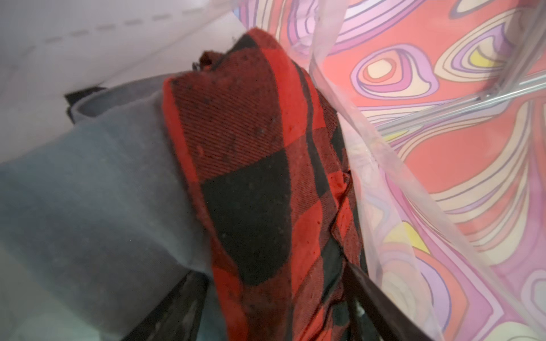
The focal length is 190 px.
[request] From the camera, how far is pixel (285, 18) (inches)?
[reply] Approximately 13.4 in.
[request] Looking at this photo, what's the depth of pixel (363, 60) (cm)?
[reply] I'd estimate 43.4 cm.
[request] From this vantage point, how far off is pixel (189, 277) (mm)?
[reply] Pixel (189, 277) sits about 82 mm away.
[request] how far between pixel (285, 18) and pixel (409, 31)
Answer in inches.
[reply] Estimated: 10.1 in.
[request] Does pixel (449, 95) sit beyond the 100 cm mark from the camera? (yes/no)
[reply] no
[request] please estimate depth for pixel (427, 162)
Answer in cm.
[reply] I'd say 58.3 cm.
